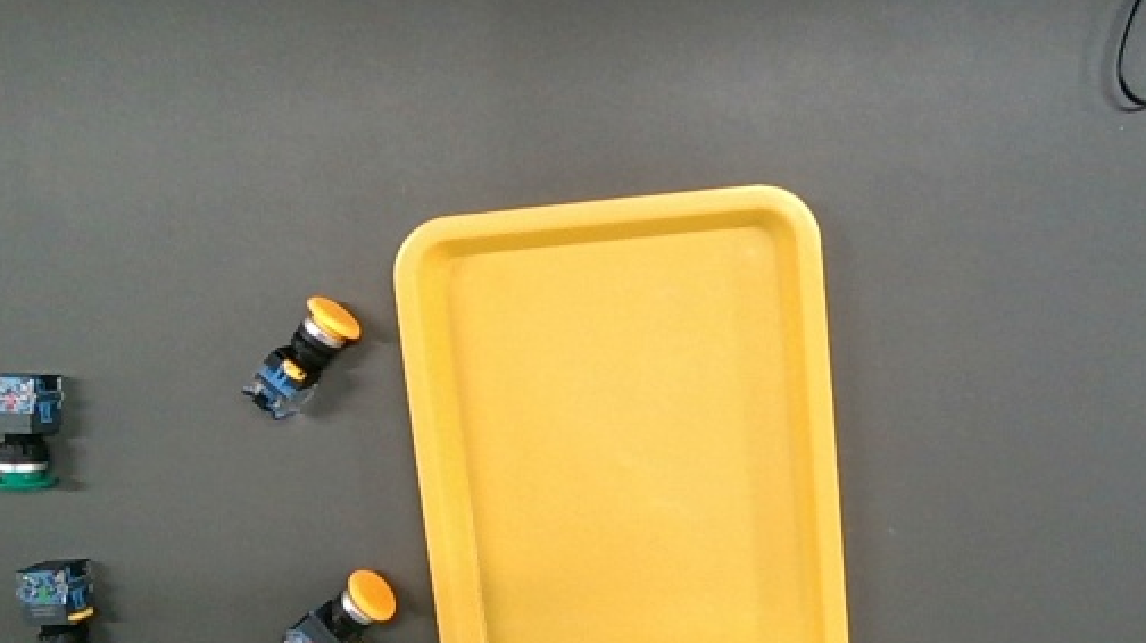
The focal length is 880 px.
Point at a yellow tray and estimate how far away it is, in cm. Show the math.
Location: (630, 457)
Endpoints: (418, 478), (835, 440)
Size in pixels = sqrt((835 - 418)**2 + (478 - 440)**2) = 419 px
Actual size ~ 26.7 cm
Distance = focal length * actual size / size in pixels = 880 * 26.7 / 419 = 56.1 cm
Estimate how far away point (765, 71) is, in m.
0.552
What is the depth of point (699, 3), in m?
0.550
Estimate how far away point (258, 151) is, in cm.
57.9
